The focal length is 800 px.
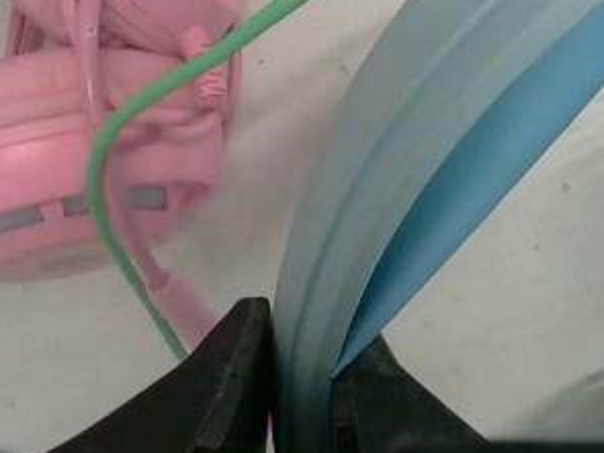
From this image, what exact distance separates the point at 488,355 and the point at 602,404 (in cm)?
4.1

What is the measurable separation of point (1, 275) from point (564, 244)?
17.5cm

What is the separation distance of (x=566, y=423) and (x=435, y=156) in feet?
0.645

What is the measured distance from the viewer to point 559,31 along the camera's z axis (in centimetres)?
9.3

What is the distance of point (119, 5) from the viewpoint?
0.195 metres

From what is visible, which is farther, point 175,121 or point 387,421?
point 175,121

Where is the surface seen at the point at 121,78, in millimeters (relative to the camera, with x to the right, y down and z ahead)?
(-44, -36, 200)

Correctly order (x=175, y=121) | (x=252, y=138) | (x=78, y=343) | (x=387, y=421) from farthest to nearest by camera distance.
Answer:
(x=78, y=343), (x=252, y=138), (x=175, y=121), (x=387, y=421)

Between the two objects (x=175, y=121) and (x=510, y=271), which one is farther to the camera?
(x=510, y=271)

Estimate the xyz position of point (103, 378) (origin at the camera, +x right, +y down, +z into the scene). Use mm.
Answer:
(-74, 57, 303)

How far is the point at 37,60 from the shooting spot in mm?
194

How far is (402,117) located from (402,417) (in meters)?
0.037

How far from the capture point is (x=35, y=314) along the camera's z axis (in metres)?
0.307

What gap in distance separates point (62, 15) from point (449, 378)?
0.169m

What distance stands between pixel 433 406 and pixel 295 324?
0.088 feet

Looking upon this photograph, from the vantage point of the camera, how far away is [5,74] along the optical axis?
7.60 inches

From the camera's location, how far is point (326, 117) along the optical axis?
0.893 feet

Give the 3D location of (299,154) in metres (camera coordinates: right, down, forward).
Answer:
(0.000, -0.024, 0.275)

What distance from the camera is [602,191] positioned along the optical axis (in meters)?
0.254

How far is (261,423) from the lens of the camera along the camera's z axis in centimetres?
12.5

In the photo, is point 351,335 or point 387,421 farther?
point 351,335

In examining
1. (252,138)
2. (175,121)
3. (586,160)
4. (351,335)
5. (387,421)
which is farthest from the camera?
(252,138)

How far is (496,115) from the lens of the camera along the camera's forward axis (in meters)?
0.106
